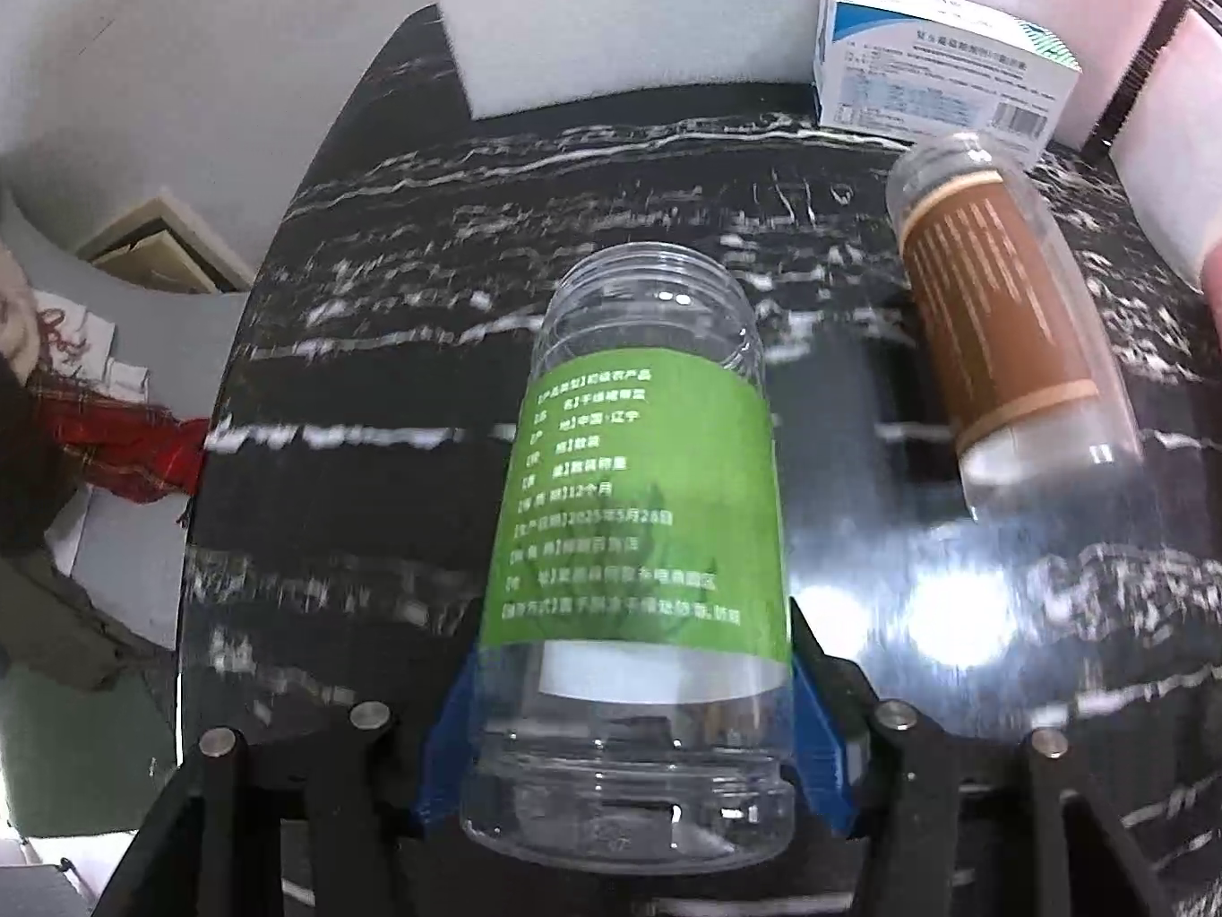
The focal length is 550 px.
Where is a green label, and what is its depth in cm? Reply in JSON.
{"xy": [637, 527], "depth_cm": 8.4}
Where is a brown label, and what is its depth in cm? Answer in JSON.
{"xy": [1005, 350], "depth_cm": 12.1}
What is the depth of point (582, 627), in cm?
7.9
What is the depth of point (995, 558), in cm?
15.3
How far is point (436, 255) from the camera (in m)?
0.218
